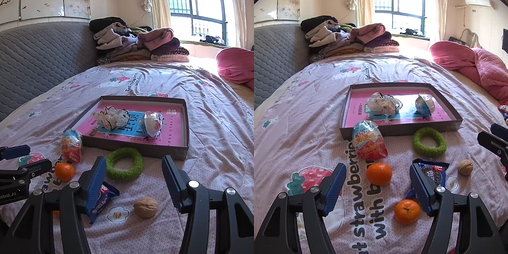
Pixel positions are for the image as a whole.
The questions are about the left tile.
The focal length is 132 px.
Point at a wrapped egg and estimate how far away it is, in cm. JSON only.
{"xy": [153, 124], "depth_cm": 28.4}
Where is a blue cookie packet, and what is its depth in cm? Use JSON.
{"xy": [102, 200], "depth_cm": 16.8}
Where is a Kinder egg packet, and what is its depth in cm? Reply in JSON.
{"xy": [71, 143], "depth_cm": 25.0}
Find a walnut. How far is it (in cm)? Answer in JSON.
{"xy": [146, 207], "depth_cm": 15.7}
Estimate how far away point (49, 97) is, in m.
0.611
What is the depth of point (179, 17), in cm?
232.8
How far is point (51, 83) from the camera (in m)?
0.806
